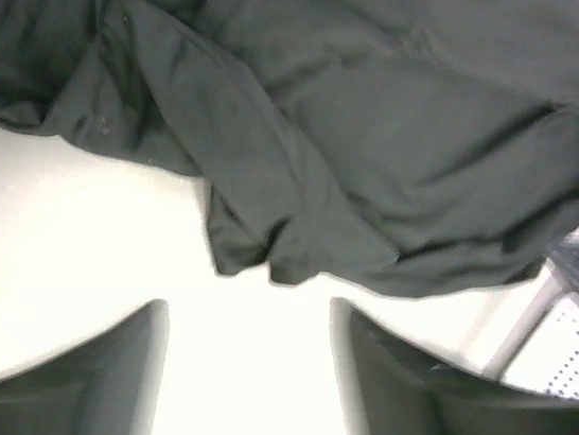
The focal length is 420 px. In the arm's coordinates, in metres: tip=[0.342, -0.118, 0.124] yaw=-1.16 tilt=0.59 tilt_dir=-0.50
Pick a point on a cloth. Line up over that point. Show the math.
Cloth: pixel (384, 144)
Where the gripper would land: (158, 202)
Gap right in the picture ≈ 0.154 m
Gap up in the picture ≈ 0.015 m
Picture right, in the arm's axes = (cos(yaw), sin(yaw)) = (cos(-1.16), sin(-1.16)) = (0.399, -0.917)
Picture up, in the arm's axes = (-sin(yaw), cos(yaw)) = (0.917, 0.399)
Move = gap right * picture right + gap up * picture up = 0.154 * (0.399, -0.917) + 0.015 * (0.917, 0.399) = (0.075, -0.135) m
New position = tip + move = (0.342, -0.118) + (0.075, -0.135) = (0.417, -0.253) m
Length of the move = sqrt(0.075^2 + (-0.135)^2) = 0.154 m
Lined up before the move (within 0.02 m)? 0.154 >= 0.02, so no
